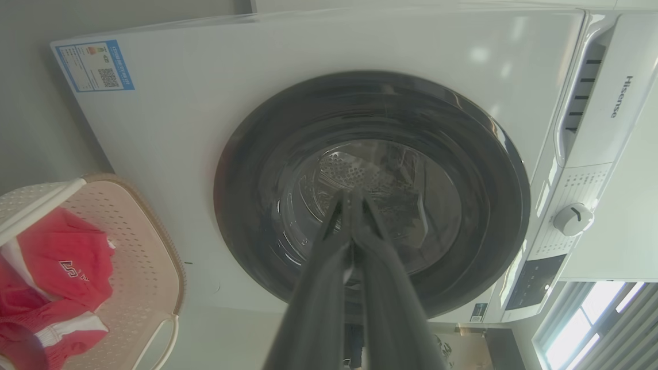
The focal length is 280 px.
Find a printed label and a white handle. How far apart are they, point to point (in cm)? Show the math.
Printed label: pixel (92, 60), depth ≈ 37.0 cm
White handle: pixel (173, 317), depth ≈ 45.9 cm
Gap across the image ≈ 40.2 cm
Depth gap = 45.9 − 37.0 = 8.9 cm
Straight-line distance = √(gap across the image² + depth gap²) = √(40.2² + 8.9²) = 41.2 cm
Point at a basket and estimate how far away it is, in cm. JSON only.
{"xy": [96, 196], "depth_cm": 38.5}
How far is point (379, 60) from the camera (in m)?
0.339
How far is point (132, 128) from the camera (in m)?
0.420
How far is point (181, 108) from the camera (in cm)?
39.4
